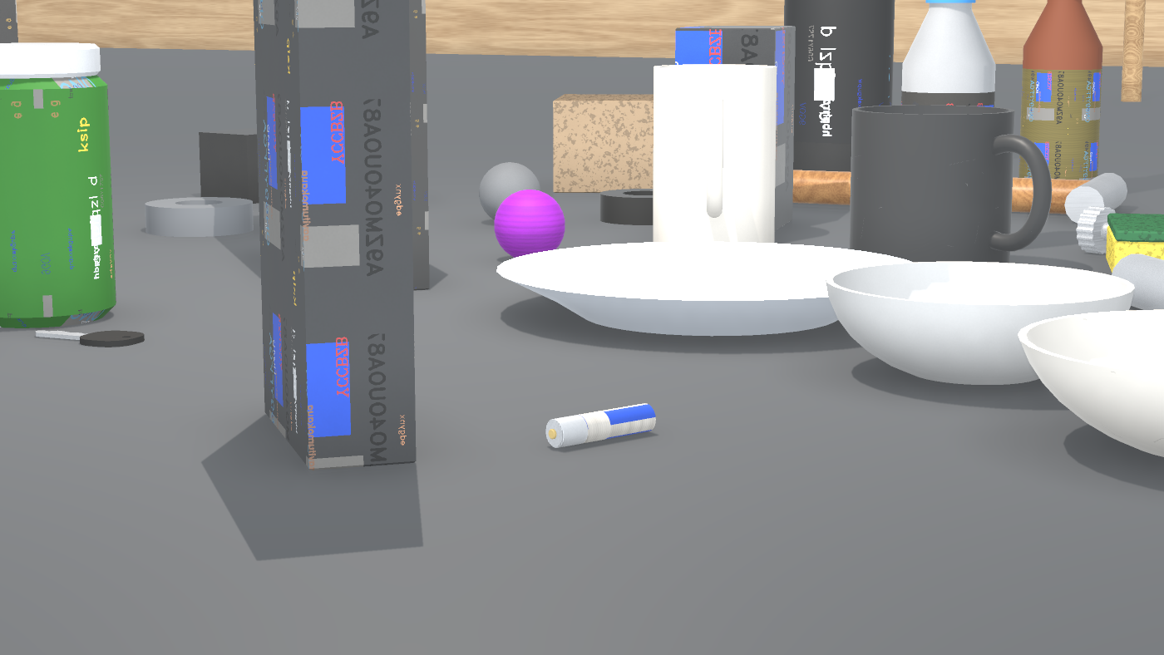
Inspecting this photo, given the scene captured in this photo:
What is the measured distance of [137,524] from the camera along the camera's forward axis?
0.621 meters

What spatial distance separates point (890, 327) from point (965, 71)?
0.444 meters

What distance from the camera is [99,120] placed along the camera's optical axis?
38.69 inches

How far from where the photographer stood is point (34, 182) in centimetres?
96.2

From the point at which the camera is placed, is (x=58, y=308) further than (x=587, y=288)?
No

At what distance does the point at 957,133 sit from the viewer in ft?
3.634

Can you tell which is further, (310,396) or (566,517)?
(310,396)

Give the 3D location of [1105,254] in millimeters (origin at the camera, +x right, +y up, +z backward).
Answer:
(321, 45, -1239)

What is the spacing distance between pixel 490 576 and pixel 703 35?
82.0cm

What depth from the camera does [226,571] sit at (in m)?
0.570

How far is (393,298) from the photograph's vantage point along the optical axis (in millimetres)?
688

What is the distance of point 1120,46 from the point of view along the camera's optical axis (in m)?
4.130

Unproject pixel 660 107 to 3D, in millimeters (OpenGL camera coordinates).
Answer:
(49, 138, -1273)

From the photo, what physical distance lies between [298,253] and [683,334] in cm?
30.5

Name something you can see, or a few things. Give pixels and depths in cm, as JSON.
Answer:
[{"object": "box", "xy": [603, 142], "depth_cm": 160.6}, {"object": "mug", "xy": [941, 183], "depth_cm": 111.2}]

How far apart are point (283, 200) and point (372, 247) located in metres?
0.047

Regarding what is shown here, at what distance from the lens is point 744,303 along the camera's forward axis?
2.991 ft
